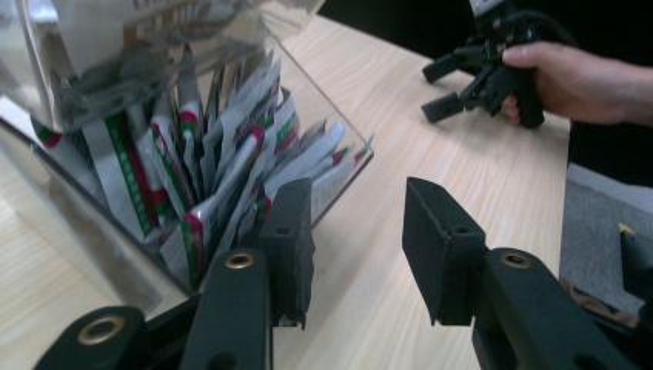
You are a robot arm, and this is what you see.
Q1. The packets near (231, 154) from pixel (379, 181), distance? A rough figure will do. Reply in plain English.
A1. Roughly 7 inches.

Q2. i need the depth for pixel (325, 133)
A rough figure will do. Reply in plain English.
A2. 8 inches or so.

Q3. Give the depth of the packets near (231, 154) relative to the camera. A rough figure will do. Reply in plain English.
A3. Depth: 6 inches.

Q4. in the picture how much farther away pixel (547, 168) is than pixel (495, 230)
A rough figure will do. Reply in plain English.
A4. Just about 3 inches.

